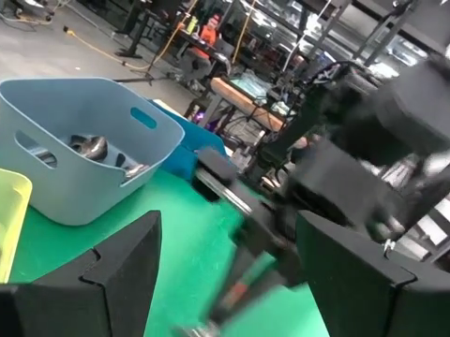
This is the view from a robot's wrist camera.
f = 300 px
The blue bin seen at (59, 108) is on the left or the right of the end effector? Left
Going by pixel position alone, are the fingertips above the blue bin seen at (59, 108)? No
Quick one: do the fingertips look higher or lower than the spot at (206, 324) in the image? Higher
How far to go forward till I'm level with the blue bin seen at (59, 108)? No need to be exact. 38 centimetres
